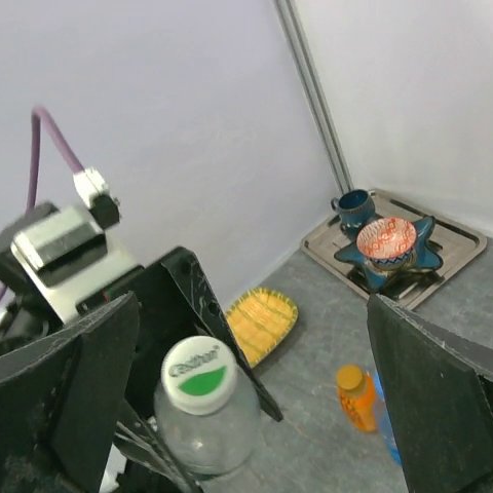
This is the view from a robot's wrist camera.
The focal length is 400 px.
Q: Stretching a string straight from the camera to each, which of the cap located at (199, 367) or the orange bottle located at (356, 392) needs more string?
A: the orange bottle
Q: Dragging both straight at the camera, does the cap located at (199, 367) reach it after the orange bottle located at (356, 392)?
A: no
Q: Which side of the cap located at (199, 367) needs a block so the orange bottle located at (356, 392) can't slide sideways into it, left or right, from the camera's view?
A: right
Q: If you cut the picture in two and binned the half with the orange bottle located at (356, 392), which half, right or left, did you bin?
A: right
